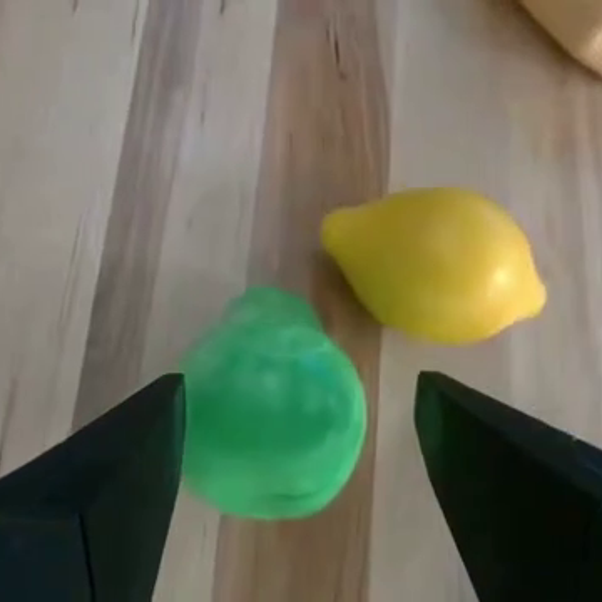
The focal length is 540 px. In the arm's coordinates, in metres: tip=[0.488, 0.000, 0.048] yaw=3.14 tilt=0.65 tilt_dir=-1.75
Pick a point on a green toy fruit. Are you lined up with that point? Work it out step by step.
Green toy fruit: at (271, 417)
Going straight down, the gripper lands at: (297, 402)
Gap right in the picture ≈ -0.005 m
Gap up in the picture ≈ -0.003 m
Picture right, in the arm's axes = (cos(yaw), sin(yaw)) = (cos(3.14), sin(3.14)) = (-1.000, 0.002)
Picture up, in the arm's axes = (-sin(yaw), cos(yaw)) = (-0.002, -1.000)
Move = gap right × picture right + gap up × picture up = -0.005 × (-1.000, 0.002) + (-0.003) × (-0.002, -1.000) = (0.005, 0.003) m
Target = tip + move = (0.488, 0.000) + (0.005, 0.003) = (0.493, 0.003) m
Distance to move = √(0.005² + 0.003²) = 0.006 m
Lined up (within 0.02 m)? 0.006 < 0.02, so yes
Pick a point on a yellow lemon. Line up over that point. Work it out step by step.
Yellow lemon: at (435, 265)
Going straight down, the gripper lands at: (297, 402)
Gap right in the picture ≈ 0.039 m
Gap up in the picture ≈ 0.036 m
Picture right, in the arm's axes = (cos(yaw), sin(yaw)) = (cos(3.14), sin(3.14)) = (-1.000, 0.002)
Picture up, in the arm's axes = (-sin(yaw), cos(yaw)) = (-0.002, -1.000)
Move = gap right × picture right + gap up × picture up = 0.039 × (-1.000, 0.002) + 0.036 × (-0.002, -1.000) = (-0.039, -0.036) m
Target = tip + move = (0.488, 0.000) + (-0.039, -0.036) = (0.449, -0.036) m
Distance to move = √((-0.039)² + (-0.036)²) = 0.053 m
Lined up already (within 0.02 m)? 0.053 ≥ 0.02, so no
